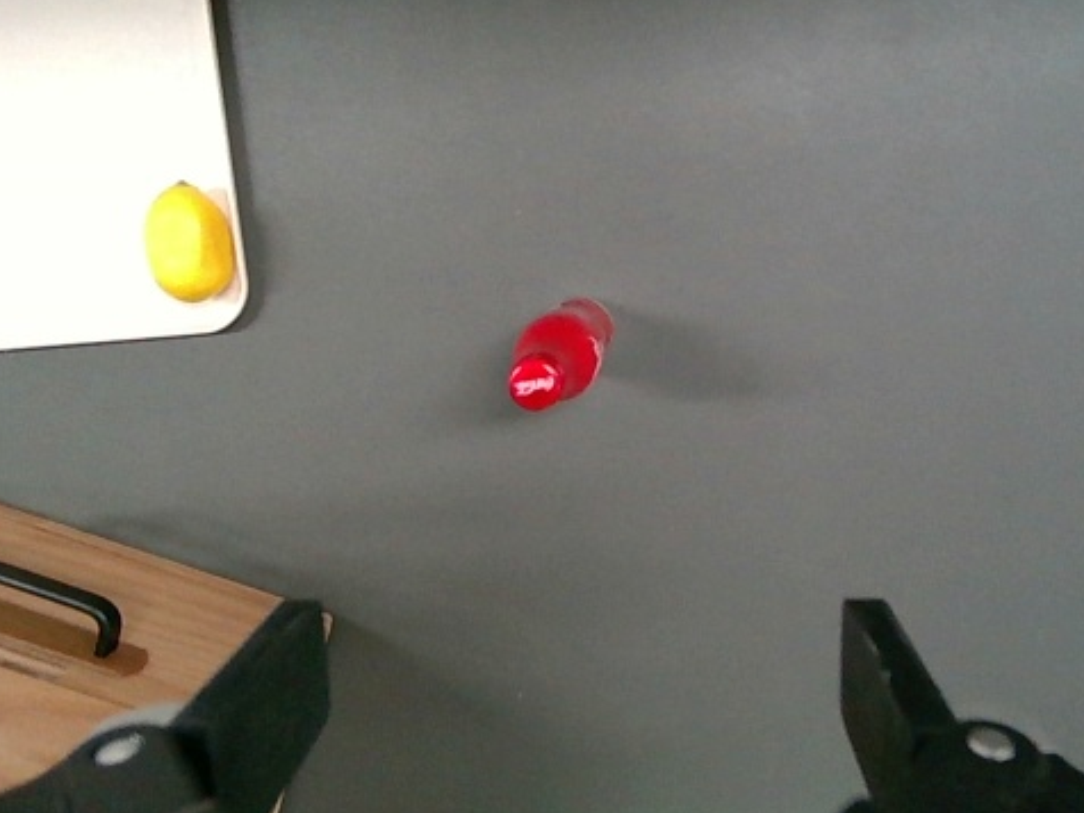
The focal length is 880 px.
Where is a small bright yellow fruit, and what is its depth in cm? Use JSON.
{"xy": [187, 228], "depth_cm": 59.4}
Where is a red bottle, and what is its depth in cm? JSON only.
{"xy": [561, 347], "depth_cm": 48.6}
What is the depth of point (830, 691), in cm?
66.5
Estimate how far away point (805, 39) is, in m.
0.604
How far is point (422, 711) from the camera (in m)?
0.681
